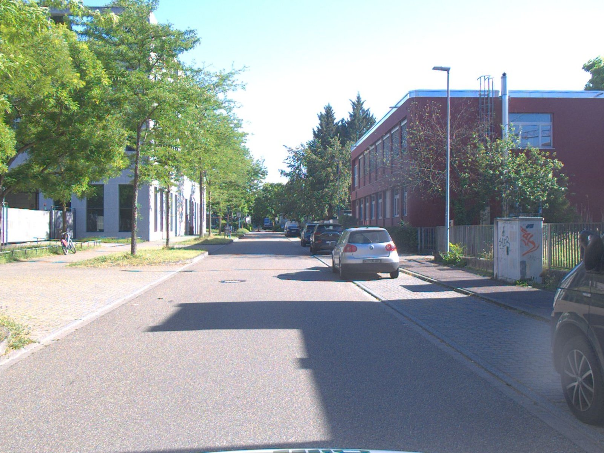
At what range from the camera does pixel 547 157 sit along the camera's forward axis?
3560cm

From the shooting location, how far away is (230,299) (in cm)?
1265

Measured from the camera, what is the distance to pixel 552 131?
35.8m

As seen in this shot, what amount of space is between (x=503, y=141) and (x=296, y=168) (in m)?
47.2

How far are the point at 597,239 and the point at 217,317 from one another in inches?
272

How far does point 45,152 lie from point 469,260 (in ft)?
59.6

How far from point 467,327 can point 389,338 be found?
1640 mm

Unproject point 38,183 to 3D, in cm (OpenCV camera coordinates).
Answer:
(-1263, -196, 2892)

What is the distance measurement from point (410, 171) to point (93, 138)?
15982mm

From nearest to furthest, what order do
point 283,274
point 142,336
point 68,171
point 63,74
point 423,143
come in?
point 142,336, point 63,74, point 283,274, point 68,171, point 423,143

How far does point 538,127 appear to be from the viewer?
35739mm

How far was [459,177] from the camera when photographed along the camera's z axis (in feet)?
104

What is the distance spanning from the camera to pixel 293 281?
16962 millimetres

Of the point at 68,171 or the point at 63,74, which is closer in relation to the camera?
the point at 63,74

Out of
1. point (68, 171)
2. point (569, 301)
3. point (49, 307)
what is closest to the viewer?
point (569, 301)

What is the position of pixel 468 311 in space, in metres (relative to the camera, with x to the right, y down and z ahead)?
(3.02, 1.47, 11.13)

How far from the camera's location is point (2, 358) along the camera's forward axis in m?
7.21

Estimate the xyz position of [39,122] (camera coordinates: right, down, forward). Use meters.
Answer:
(-12.66, -4.79, 29.11)

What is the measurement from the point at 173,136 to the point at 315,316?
1825 cm

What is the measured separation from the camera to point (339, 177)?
73307 mm

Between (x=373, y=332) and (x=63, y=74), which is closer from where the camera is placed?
(x=373, y=332)

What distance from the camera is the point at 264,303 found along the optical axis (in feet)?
39.7

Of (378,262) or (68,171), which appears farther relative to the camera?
(68,171)
